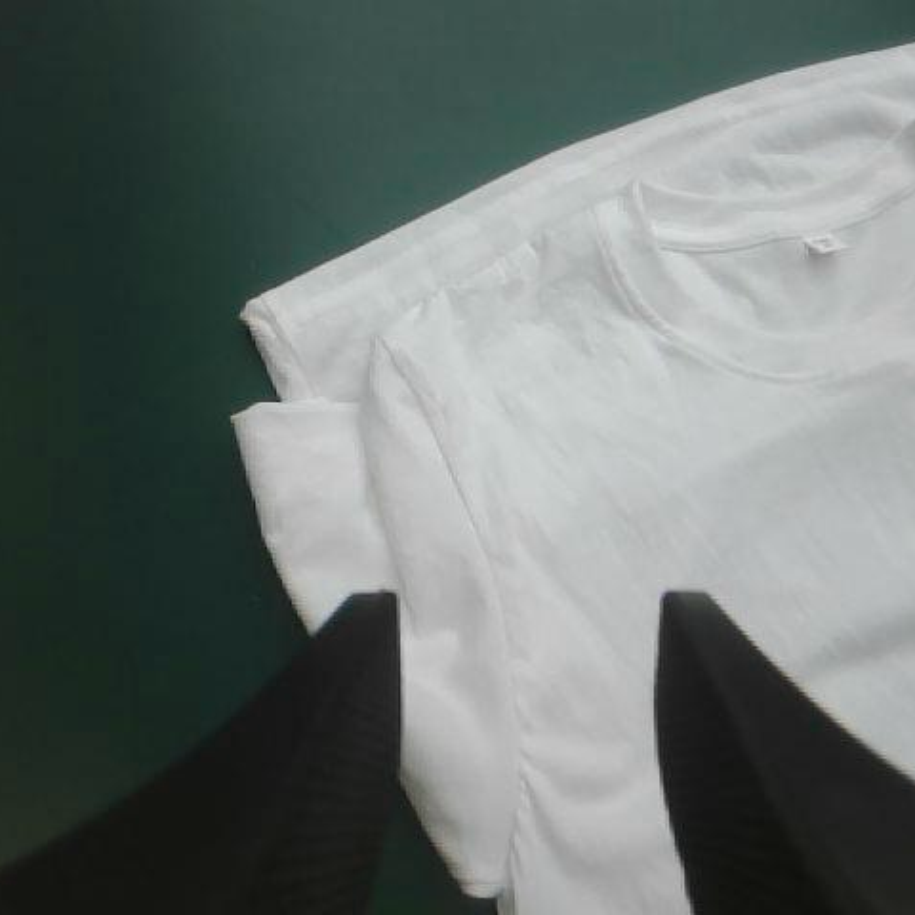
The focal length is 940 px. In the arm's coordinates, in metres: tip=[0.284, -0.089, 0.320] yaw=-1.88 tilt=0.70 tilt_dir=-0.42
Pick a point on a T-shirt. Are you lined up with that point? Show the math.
T-shirt: pixel (833, 401)
Where the gripper would land if lowered vertically: (476, 708)
Offset right in the picture ≈ 0.157 m
Offset up in the picture ≈ 0.124 m
Picture right, in the arm's axes = (cos(yaw), sin(yaw)) = (cos(-1.88), sin(-1.88)) = (-0.304, -0.953)
Picture up, in the arm's axes = (-sin(yaw), cos(yaw)) = (0.953, -0.304)
Move = offset right · picture right + offset up · picture up = 0.157 · (-0.304, -0.953) + 0.124 · (0.953, -0.304) = (0.070, -0.187) m
New position = tip + move = (0.284, -0.089) + (0.070, -0.187) = (0.354, -0.276) m
Length of the move = √(0.070² + (-0.187)²) = 0.200 m
Lined up (within 0.02 m)? 0.200 ≥ 0.02, so no
